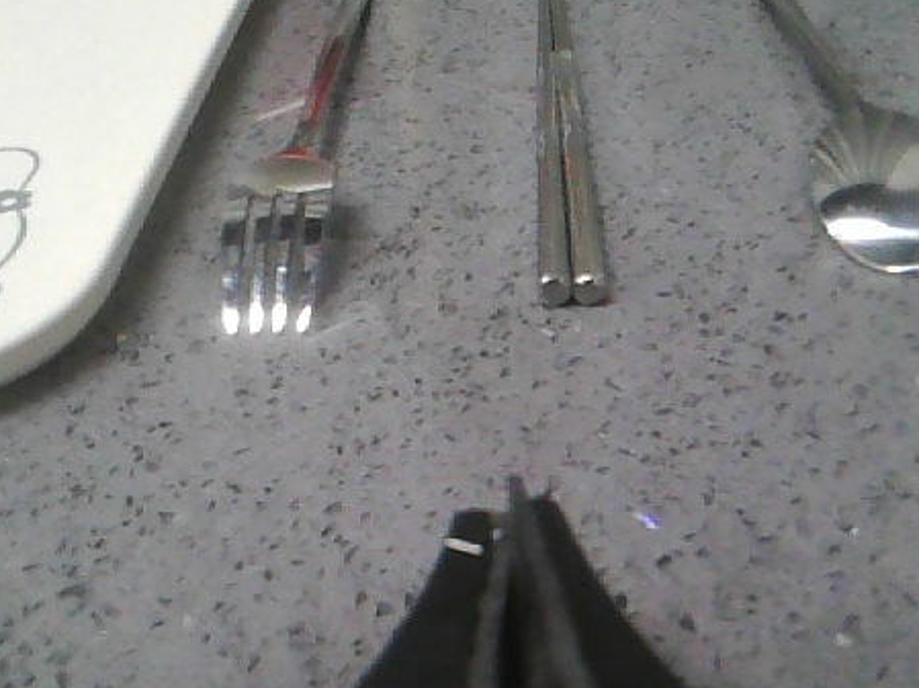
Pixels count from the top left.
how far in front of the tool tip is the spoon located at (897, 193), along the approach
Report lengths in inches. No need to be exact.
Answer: 5in in the pointing direction.
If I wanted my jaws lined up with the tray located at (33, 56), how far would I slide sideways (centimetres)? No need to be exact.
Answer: Best guess: 15cm to the left.
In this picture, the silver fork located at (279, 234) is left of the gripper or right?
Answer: Left.
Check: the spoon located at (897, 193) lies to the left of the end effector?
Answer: No.
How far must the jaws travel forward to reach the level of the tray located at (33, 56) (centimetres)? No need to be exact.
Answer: 22cm from the fingertips.
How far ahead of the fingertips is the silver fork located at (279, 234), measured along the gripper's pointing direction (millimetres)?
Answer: Around 122mm forward.
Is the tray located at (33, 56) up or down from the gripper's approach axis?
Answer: Shift up.
